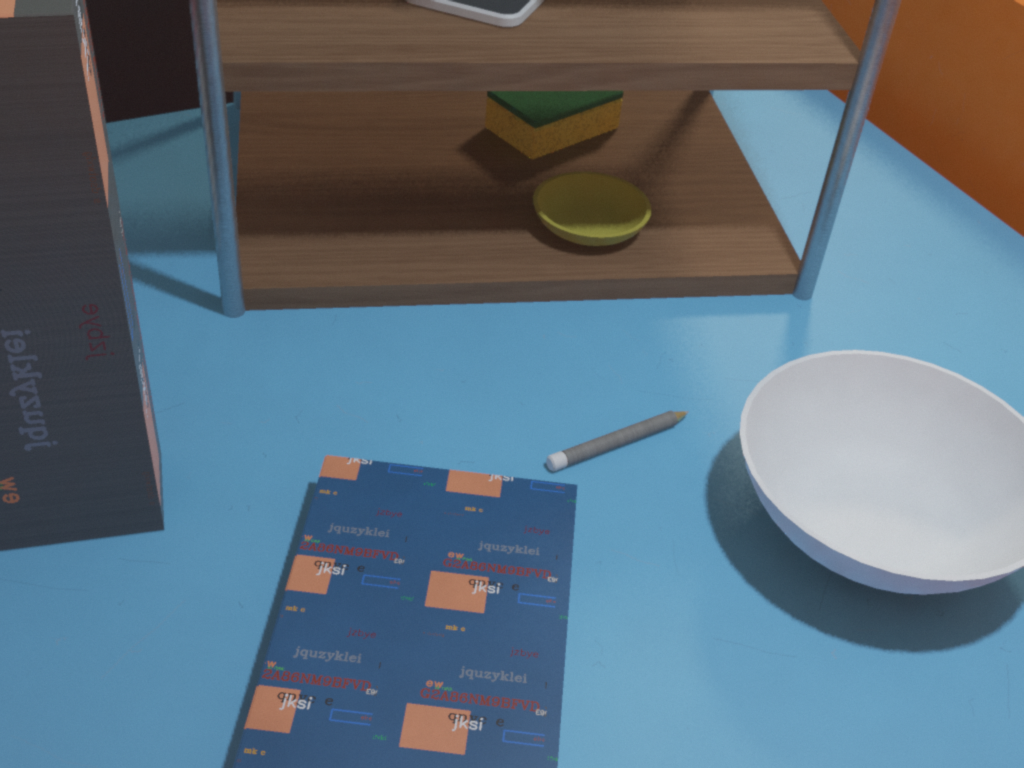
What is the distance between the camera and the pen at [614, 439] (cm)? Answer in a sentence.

It's roughly 69.1 cm from the lens.

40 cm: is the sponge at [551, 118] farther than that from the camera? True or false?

true

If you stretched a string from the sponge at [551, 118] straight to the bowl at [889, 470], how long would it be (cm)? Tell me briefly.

Close to 36.1 cm.

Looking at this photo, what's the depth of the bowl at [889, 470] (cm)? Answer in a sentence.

The bowl at [889, 470] sits about 69.4 cm away.

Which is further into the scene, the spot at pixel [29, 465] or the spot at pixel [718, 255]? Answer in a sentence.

The spot at pixel [718, 255] is farther.

